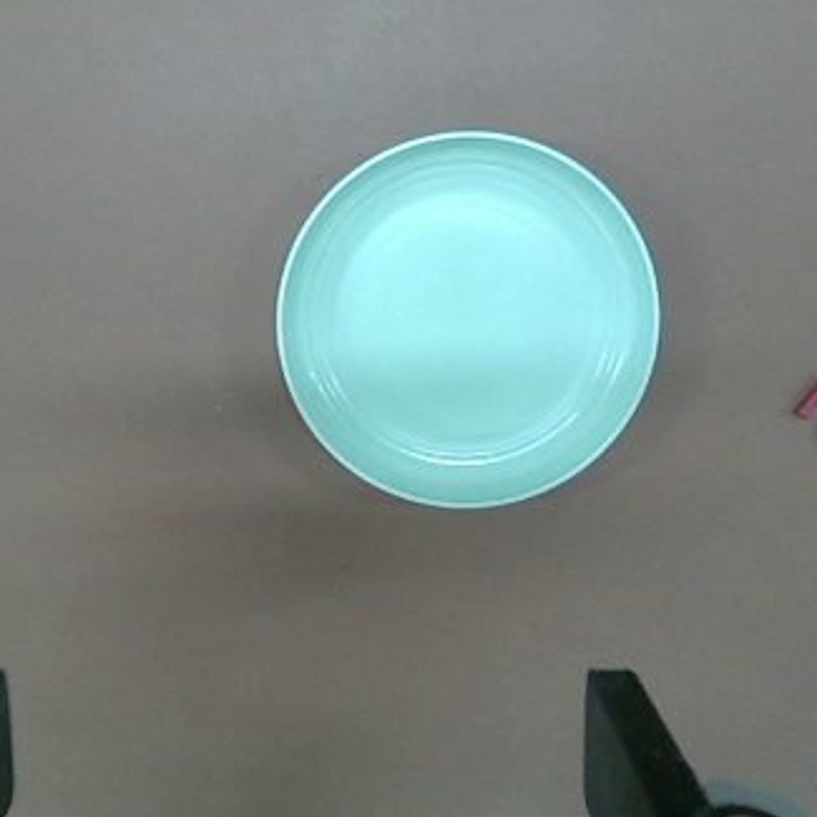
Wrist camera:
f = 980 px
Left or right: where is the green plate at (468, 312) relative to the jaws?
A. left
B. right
B.
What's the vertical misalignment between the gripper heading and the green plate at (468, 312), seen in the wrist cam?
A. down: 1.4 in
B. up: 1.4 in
B.
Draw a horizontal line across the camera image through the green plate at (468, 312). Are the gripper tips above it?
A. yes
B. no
B.
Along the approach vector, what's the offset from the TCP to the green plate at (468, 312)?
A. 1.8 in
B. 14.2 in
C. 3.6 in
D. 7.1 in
B.
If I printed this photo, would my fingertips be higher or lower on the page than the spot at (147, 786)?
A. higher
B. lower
A.
